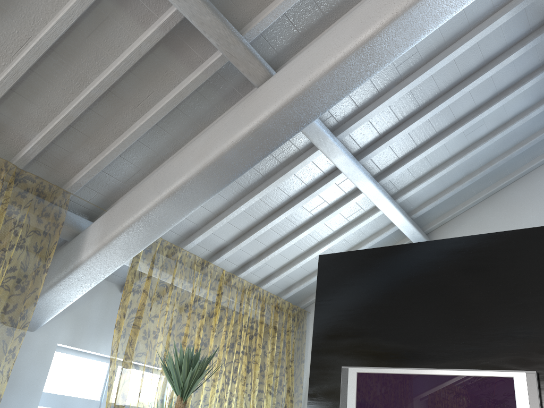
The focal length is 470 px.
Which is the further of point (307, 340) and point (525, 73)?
point (307, 340)

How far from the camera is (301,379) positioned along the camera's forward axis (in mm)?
12753

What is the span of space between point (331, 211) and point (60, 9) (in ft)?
9.84

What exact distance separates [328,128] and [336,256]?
1125mm

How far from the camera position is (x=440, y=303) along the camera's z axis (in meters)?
3.46

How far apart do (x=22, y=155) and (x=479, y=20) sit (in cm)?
354

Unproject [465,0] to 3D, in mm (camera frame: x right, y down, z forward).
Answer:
(1137, -1193, 2765)

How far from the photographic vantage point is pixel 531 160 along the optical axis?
5.13 m

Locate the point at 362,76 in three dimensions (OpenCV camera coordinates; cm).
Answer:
(57, -81, 297)

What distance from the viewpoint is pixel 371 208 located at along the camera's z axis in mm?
5007

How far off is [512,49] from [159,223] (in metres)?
3.16

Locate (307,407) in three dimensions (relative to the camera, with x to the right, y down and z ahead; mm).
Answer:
(283, 1607, 3717)

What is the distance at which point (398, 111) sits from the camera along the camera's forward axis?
4.07m

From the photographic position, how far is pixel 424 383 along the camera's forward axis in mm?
3239

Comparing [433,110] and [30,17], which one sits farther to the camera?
[433,110]

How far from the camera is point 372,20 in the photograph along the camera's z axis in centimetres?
279

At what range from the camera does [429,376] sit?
3.24m

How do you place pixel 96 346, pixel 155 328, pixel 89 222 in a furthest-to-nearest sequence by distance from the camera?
1. pixel 155 328
2. pixel 96 346
3. pixel 89 222

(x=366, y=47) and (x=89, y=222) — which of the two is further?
(x=89, y=222)

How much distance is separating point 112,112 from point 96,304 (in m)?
2.14

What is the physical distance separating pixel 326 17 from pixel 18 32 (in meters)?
1.96

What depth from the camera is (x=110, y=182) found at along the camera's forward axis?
3828mm

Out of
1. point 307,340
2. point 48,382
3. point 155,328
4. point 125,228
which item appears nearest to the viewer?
point 125,228
